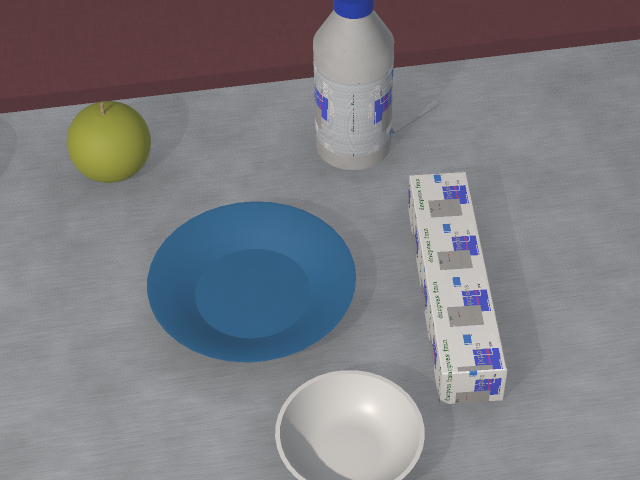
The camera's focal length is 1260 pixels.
What distance is there between the bowl @ (349, 428) and the plate @ (251, 281)?
A: 3.1 cm
B: 1.4 cm
C: 6.7 cm
D: 14.5 cm
D: 14.5 cm
What distance is there between the box @ (455, 290) and pixel (335, 466)?
A: 46.3 cm
B: 14.9 cm
C: 26.3 cm
D: 81.7 cm
B: 14.9 cm
What distance is there between pixel (77, 101) and the bottle @ (353, 86)?
A: 34.4 cm
B: 145.4 cm
C: 70.8 cm
D: 16.8 cm
B: 145.4 cm
What distance is there between pixel (599, 339) and pixel (412, 57)?
A: 85.2 cm
B: 153.9 cm
C: 26.1 cm
D: 47.2 cm
B: 153.9 cm
What distance is there between pixel (335, 233) and pixel (230, 271)?
A: 12.1 cm
B: 3.8 cm
C: 5.6 cm
D: 8.2 cm
D: 8.2 cm
Estimate the distance from the camera to pixel (599, 339).
A: 88.0 cm
B: 59.4 cm
A: 88.0 cm
Looking at this photo, what's the depth of the plate @ (251, 281)?
A: 57.7 cm
B: 145.4 cm
C: 91.6 cm
C: 91.6 cm
